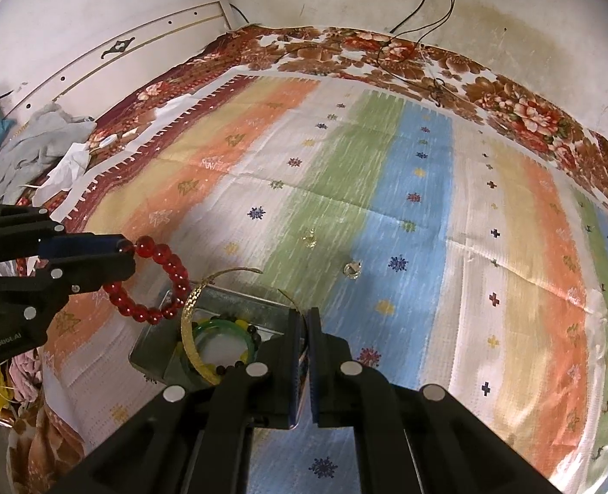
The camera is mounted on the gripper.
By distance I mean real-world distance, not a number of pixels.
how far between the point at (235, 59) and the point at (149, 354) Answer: roughly 93.8 centimetres
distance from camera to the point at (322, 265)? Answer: The depth is 30.6 centimetres.
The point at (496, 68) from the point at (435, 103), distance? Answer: Roughly 45.9 centimetres.
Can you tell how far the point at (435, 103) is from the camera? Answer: It's about 56.5 centimetres away.
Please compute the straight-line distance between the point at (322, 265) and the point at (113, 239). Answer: It comes to 22.6 centimetres.
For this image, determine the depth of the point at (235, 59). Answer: Somewhere near 73.6 centimetres.
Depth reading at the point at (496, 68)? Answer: I'd estimate 60.8 centimetres.
